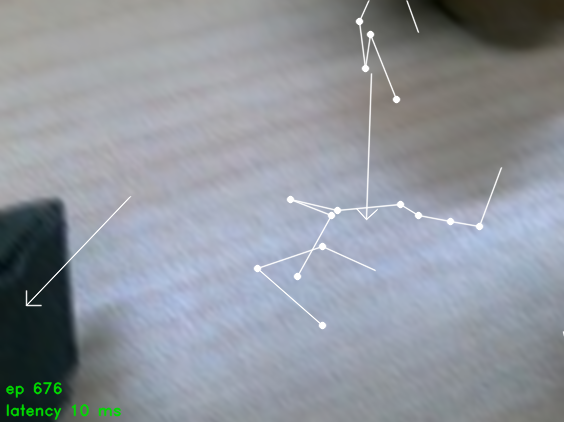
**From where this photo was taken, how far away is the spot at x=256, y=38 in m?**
0.134 metres

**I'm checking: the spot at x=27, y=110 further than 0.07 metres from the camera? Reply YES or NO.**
YES

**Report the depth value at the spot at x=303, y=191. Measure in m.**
0.120 metres

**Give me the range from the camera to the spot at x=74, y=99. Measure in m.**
0.127 metres

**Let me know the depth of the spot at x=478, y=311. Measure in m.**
0.111 metres

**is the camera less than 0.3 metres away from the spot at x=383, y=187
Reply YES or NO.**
YES

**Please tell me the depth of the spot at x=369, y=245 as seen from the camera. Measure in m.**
0.116 metres

